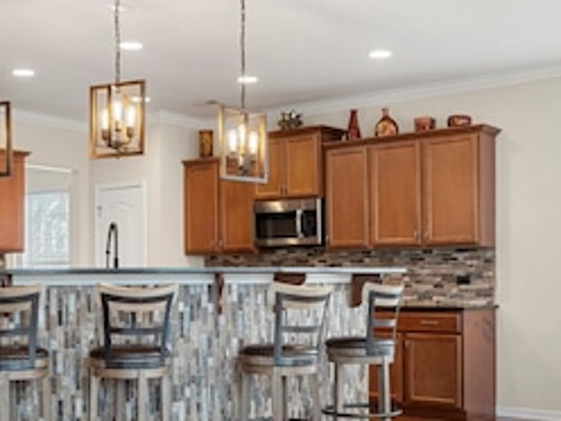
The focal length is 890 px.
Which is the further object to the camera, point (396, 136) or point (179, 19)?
point (396, 136)

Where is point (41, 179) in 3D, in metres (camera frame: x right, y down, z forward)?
(-2.54, -0.32, 9.45)

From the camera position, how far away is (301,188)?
8206 mm

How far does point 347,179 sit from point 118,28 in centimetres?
280

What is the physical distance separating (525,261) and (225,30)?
3.10m

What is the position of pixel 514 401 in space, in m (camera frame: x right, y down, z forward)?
(1.88, 1.55, 7.22)

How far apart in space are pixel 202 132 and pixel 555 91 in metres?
3.62

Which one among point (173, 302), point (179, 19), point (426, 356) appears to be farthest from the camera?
point (426, 356)

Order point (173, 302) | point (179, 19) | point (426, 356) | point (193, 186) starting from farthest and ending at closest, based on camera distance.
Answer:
point (193, 186) → point (426, 356) → point (179, 19) → point (173, 302)

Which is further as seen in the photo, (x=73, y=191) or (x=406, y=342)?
(x=73, y=191)

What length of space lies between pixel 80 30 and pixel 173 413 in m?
2.69

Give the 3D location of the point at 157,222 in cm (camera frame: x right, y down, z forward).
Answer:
(-123, 13, 888)

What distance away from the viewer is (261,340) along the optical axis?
4.99 metres

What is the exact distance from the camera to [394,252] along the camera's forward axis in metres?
7.98

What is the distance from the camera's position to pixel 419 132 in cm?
756

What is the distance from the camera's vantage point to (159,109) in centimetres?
872

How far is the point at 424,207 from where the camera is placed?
746cm

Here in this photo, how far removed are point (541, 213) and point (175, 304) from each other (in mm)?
3638

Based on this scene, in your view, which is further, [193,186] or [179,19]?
[193,186]

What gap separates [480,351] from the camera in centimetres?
701

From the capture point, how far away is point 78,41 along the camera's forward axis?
6199 mm

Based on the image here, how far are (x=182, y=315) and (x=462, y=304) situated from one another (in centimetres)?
334

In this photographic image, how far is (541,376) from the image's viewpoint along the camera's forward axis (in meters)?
7.11
